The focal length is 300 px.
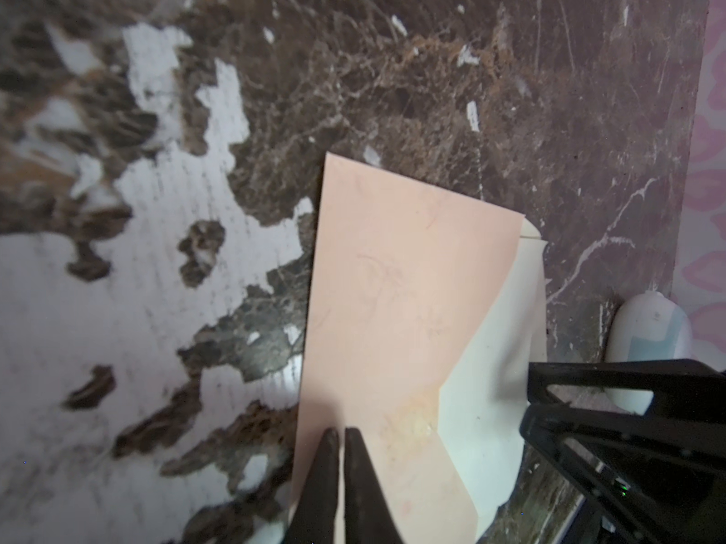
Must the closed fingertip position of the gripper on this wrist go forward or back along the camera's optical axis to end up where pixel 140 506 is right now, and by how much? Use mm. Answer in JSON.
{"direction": "back", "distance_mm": 29}

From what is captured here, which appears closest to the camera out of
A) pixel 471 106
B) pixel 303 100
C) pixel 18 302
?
pixel 18 302

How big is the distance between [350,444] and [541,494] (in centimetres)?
22.2

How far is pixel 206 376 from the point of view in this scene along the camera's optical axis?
2.78 inches

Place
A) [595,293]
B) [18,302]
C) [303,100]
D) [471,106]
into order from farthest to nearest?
1. [595,293]
2. [471,106]
3. [303,100]
4. [18,302]

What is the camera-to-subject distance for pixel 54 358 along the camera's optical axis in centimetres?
5.3

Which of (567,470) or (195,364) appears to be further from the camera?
(567,470)

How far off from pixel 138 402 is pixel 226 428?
0.072 ft

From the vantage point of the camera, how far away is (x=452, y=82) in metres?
0.115

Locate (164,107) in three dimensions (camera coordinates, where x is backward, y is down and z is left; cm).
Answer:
(-5.9, -3.2, 4.1)

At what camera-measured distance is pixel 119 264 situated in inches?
2.25

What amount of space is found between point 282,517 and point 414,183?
10.7cm

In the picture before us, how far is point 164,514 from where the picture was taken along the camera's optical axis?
68 millimetres

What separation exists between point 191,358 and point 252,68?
0.065 metres

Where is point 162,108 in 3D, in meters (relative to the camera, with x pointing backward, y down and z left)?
(-0.059, -0.031, 0.041)

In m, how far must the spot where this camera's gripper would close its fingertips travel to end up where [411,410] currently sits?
0.038

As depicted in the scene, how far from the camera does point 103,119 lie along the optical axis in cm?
5.3

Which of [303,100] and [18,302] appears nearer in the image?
[18,302]

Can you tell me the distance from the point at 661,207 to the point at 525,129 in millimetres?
316

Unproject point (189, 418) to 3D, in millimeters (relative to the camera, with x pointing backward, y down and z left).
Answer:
(-69, 32, 41)

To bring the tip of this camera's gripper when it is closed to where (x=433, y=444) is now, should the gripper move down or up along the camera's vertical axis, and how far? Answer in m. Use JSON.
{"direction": "down", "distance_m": 0.018}

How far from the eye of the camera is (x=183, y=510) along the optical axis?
0.071 m

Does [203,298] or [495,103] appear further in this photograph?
[495,103]

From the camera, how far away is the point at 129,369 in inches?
2.37

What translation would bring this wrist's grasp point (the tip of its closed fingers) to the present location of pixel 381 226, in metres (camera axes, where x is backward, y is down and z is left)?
(-0.007, -0.064, -0.014)

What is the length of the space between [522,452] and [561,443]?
7.3 cm

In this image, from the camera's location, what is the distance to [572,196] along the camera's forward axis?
7.79 inches
